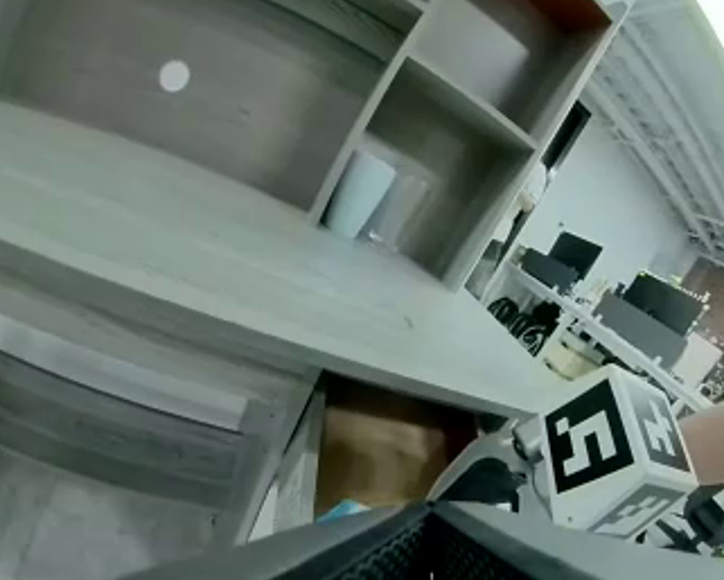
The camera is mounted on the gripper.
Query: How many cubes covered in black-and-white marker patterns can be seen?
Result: There is one patterned cube.
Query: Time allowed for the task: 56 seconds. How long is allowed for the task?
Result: 56 seconds
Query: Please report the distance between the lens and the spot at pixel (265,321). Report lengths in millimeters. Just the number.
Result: 207
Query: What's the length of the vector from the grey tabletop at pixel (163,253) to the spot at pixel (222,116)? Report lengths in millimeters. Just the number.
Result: 413
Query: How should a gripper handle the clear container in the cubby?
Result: Gently, with a light grip.
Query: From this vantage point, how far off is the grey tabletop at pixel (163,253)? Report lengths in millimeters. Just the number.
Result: 224
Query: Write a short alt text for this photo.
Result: A tilted view of a grey wooden desk with shelves and an open drawer, with an office area in the background.
